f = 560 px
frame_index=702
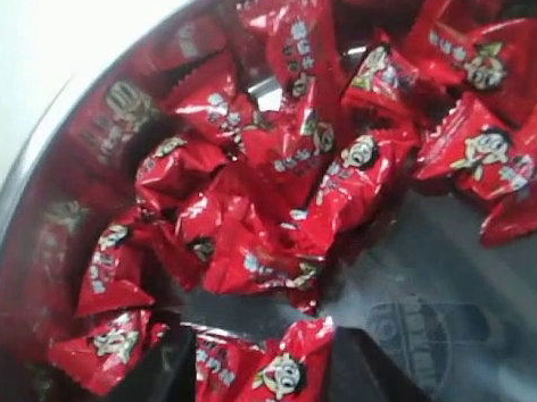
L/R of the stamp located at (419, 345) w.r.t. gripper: right
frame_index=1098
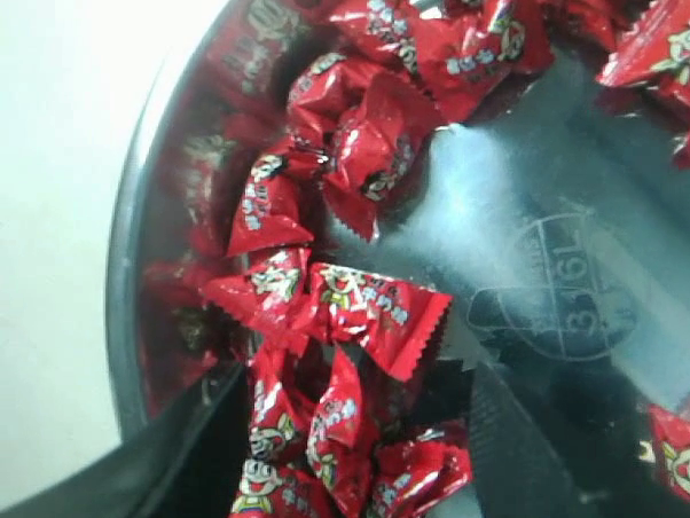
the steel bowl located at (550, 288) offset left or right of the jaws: 5 centimeters to the right
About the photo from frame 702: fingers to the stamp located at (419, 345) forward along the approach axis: 3 centimeters
